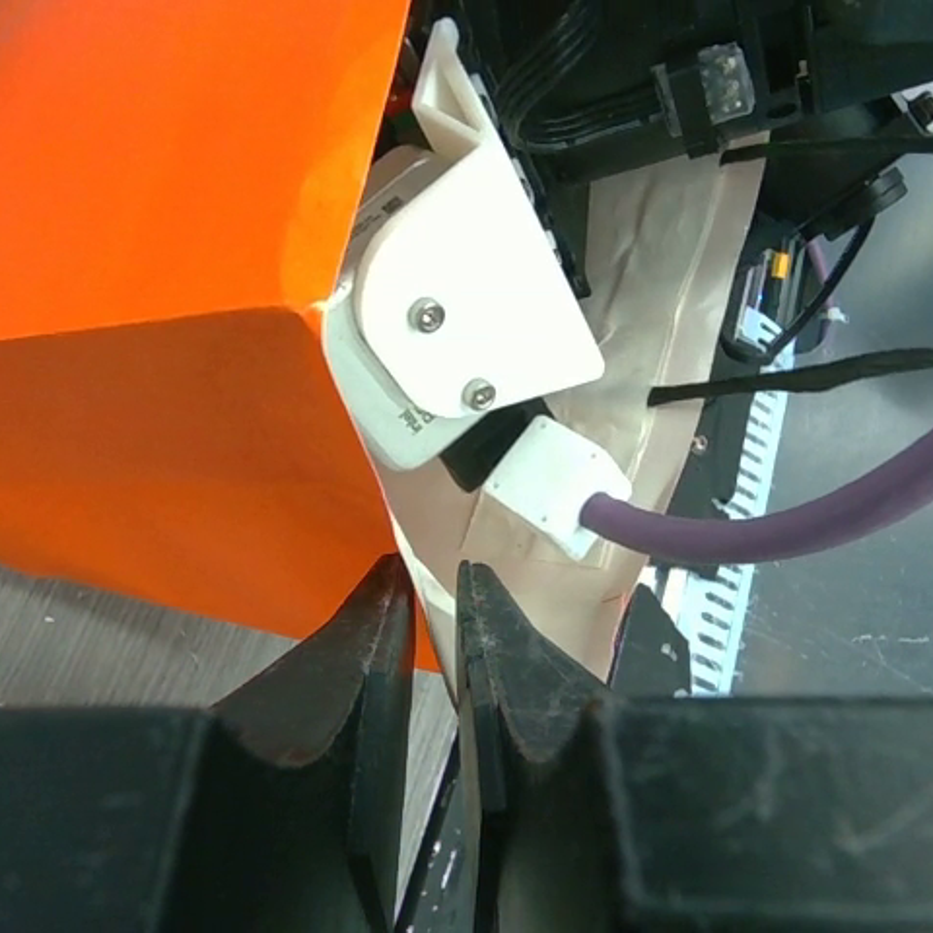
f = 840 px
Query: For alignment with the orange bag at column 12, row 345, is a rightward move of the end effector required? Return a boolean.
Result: false
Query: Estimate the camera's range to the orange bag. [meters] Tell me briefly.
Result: Maybe 0.13 m.
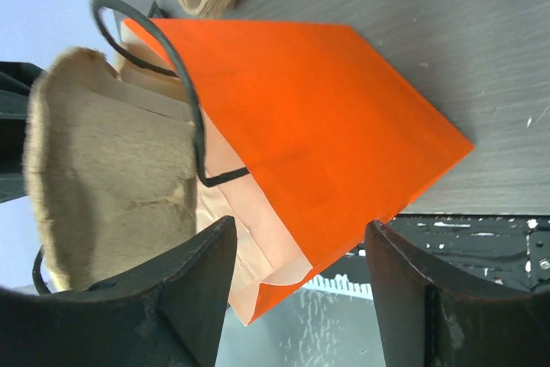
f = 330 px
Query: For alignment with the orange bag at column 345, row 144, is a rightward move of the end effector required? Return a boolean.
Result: true
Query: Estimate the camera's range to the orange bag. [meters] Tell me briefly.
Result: Maybe 0.24 m.
